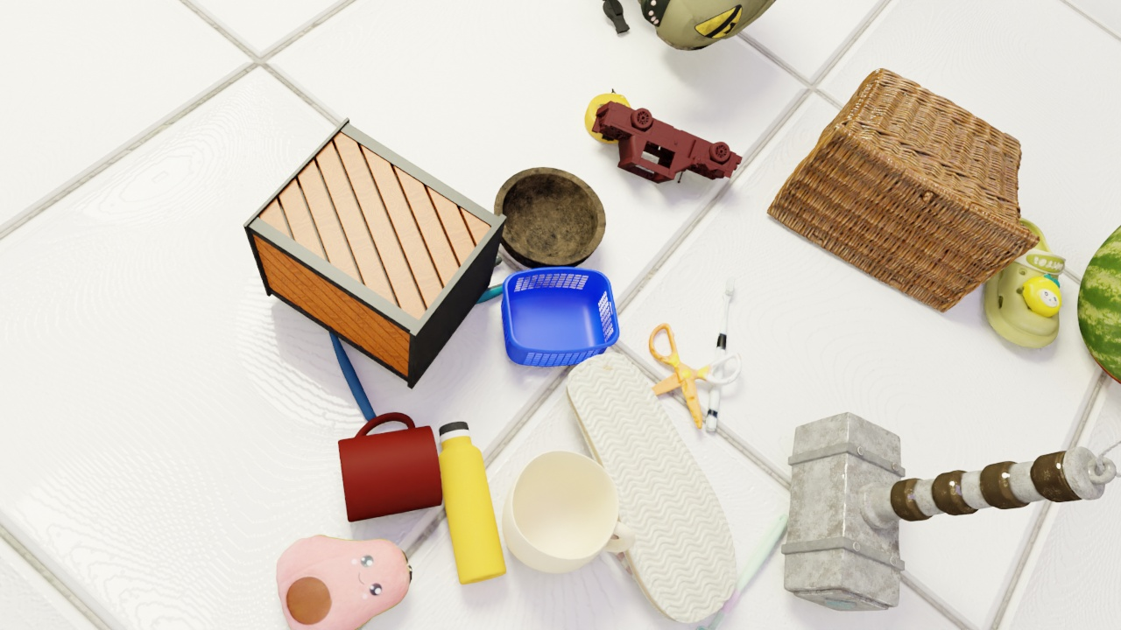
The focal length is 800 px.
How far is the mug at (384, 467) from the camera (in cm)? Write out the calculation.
Opposite edges: (382, 414), (400, 513)
Actual size ≈ 9.2 cm
Apparent size = √((400 - 382)² + (513 - 414)²) = 101 px
Distance = focal length × actual size / apparent size = 800 × 9.2 / 101 = 72.9 cm
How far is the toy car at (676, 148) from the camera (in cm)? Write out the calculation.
Opposite edges: (594, 117), (731, 175)
Actual size ≈ 17.2 cm
Apparent size = √((731 - 594)² + (175 - 117)²) = 149 px
Distance = focal length × actual size / apparent size = 800 × 17.2 / 149 = 92.3 cm
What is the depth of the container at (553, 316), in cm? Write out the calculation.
Opposite edges: (501, 316), (617, 316)
Actual size ≈ 12.0 cm
Apparent size = 617 - 501 = 116 px
Distance = focal length × actual size / apparent size = 800 × 12.0 / 116 = 82.8 cm
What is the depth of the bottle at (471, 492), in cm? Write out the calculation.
Opposite edges: (451, 422), (484, 581)
Actual size ≈ 14.9 cm
Apparent size = √((484 - 451)² + (581 - 422)²) = 162 px
Distance = focal length × actual size / apparent size = 800 × 14.9 / 162 = 73.6 cm
